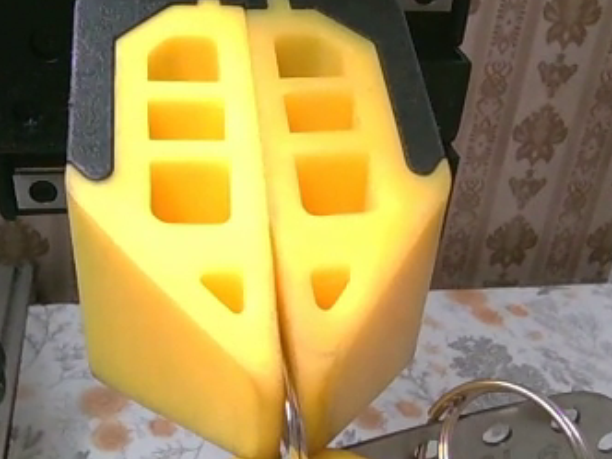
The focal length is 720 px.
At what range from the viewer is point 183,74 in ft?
0.367

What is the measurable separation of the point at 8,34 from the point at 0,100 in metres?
0.014

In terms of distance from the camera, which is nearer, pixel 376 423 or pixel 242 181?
pixel 242 181

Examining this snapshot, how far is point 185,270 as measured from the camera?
85mm

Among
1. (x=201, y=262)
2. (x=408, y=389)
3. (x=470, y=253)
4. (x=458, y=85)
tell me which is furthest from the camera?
(x=470, y=253)

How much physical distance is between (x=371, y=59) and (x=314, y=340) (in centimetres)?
4.9

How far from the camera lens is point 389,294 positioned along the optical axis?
3.55 inches

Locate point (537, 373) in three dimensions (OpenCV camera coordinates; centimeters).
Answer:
(21.3, 13.3, 67.3)

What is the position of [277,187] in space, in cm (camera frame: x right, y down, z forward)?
(-0.4, -0.6, 9.4)

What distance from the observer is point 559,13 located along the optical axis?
29.71 inches

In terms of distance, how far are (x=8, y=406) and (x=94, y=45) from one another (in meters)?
0.508

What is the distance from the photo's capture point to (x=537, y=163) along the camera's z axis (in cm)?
83.6

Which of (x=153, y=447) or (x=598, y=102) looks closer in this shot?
(x=153, y=447)

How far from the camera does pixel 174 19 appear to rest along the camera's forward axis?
111mm

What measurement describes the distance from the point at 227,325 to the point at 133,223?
0.058 feet

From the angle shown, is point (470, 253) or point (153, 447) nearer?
point (153, 447)

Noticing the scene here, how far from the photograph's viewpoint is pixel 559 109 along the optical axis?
2.656 feet

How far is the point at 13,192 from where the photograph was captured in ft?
0.511

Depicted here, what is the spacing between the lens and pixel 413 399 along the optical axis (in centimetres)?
61.8

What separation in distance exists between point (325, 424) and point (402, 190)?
1.26 inches

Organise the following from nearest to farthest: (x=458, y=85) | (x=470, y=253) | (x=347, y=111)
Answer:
(x=347, y=111) < (x=458, y=85) < (x=470, y=253)

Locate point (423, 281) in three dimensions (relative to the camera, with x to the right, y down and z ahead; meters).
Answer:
(0.016, 0.007, 0.099)
